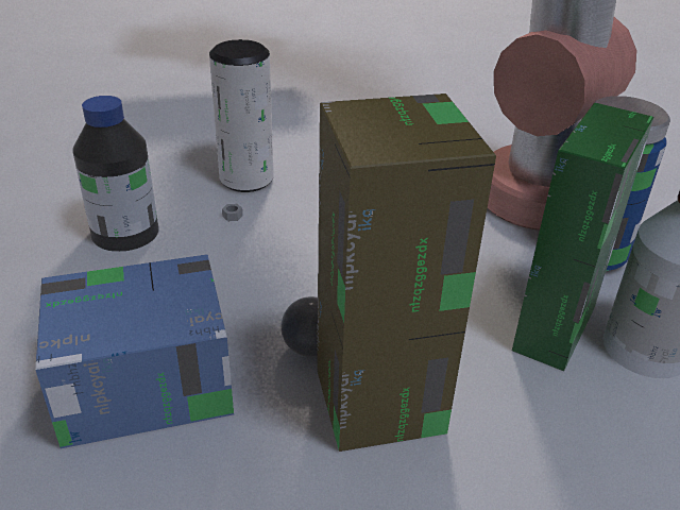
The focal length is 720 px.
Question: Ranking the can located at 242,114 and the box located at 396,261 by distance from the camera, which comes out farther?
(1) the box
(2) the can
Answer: 2

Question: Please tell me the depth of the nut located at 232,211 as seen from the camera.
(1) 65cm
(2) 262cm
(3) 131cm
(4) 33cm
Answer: 1

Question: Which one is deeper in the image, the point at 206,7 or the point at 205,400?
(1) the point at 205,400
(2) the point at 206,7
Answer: 2

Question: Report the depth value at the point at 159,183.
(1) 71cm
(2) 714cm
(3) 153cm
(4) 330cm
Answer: 1

